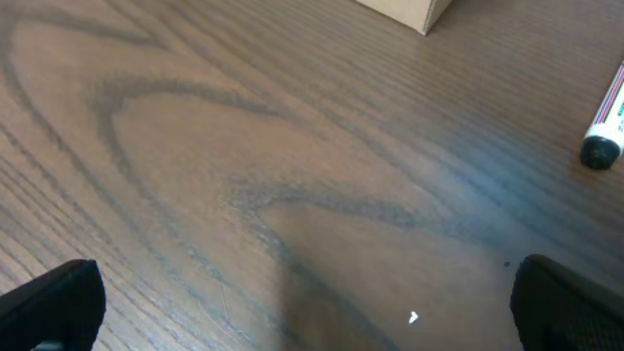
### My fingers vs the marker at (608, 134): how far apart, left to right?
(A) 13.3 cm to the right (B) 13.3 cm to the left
(A) 13.3 cm to the right

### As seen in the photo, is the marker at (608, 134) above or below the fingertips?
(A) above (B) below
(A) above

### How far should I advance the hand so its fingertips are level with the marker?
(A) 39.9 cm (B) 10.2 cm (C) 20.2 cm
(B) 10.2 cm

